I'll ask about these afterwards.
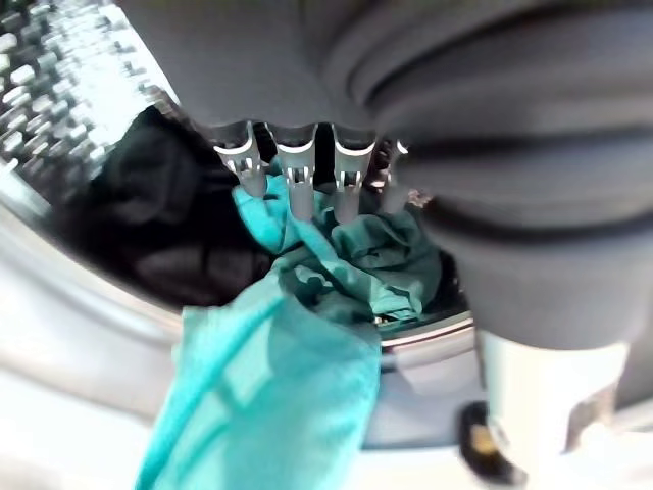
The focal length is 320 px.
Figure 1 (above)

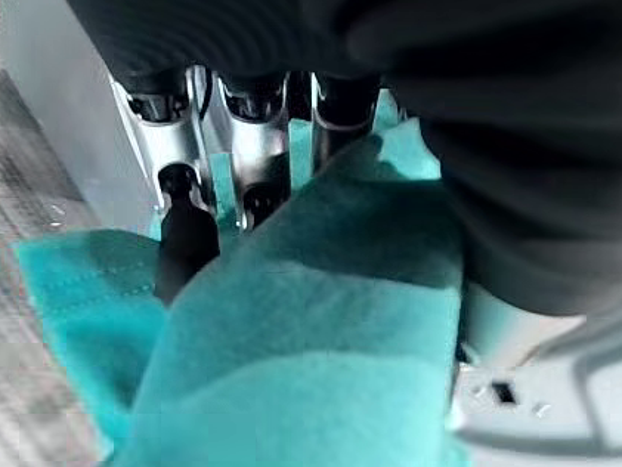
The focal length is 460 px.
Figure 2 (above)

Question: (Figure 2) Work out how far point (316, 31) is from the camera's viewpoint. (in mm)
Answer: Depth: 76 mm.

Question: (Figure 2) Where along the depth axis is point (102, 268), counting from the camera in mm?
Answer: The camera is 124 mm from point (102, 268).

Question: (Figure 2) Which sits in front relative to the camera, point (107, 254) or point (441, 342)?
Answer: Looks like point (441, 342).

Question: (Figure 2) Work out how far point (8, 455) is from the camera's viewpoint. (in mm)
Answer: About 439 mm.

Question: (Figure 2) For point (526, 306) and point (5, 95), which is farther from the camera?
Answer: Point (5, 95) is more distant.

